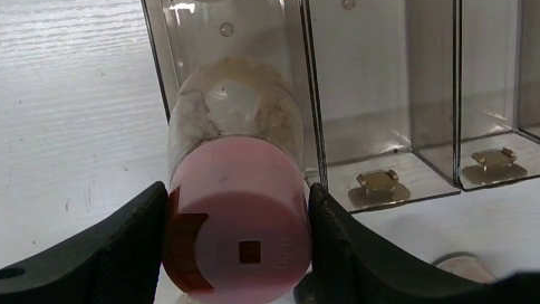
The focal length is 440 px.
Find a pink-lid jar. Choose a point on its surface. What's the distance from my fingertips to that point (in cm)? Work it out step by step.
Where the fingertips would meet: pixel (236, 188), depth: about 14.9 cm
Pink-lid jar: pixel (238, 240), depth: about 12.7 cm
Ahead = object depth - fingertip depth = 12.7 - 14.9 = -2.2 cm
Right of the fingertips: about 0.1 cm
Down from the fingertips: about 1.3 cm
Total distance = sqrt(ahead^2 + right^2 + down^2) = sqrt((-2.2)^2 + 0.1^2 + 1.3^2) = 2.6 cm
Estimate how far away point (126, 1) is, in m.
0.266
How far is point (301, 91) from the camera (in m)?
0.296
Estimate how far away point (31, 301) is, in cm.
5.8
